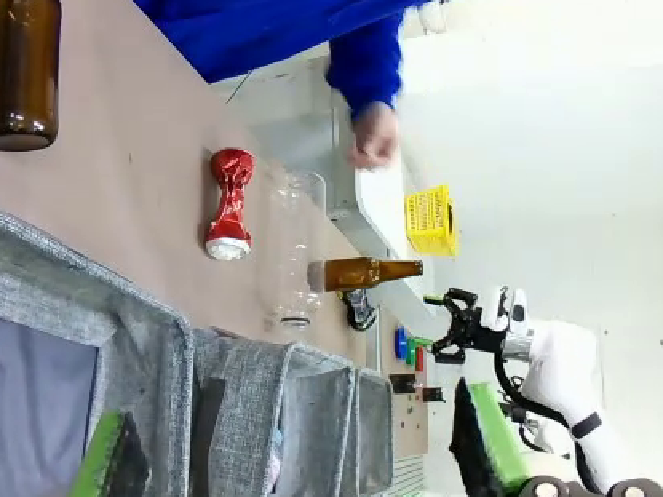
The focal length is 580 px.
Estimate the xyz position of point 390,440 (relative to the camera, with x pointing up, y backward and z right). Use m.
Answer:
(-0.386, -1.127, 0.125)

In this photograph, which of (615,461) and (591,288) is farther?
(591,288)

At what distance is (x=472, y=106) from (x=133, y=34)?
7.051 ft

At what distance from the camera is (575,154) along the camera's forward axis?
2.832 m

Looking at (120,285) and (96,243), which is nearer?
(120,285)

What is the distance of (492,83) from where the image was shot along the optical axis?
2.296 meters

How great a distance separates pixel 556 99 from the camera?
7.801ft

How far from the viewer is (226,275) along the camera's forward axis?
27.10 inches

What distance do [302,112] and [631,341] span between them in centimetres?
260.1

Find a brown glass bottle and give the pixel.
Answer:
(26, 34)

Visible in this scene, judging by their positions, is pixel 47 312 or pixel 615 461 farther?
pixel 615 461

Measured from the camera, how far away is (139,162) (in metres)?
0.538

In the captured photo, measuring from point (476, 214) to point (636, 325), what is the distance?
4.268 feet

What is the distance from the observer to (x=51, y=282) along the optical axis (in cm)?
37.3

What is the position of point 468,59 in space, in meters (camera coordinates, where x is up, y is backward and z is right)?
(0.775, -2.278, 0.579)

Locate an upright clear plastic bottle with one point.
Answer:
[294, 251]

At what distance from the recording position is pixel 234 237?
25.10 inches

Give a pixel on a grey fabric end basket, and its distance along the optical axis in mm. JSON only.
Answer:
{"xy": [160, 377], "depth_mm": 451}

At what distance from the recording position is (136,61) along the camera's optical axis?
0.543m

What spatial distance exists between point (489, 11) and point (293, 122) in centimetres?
103.6
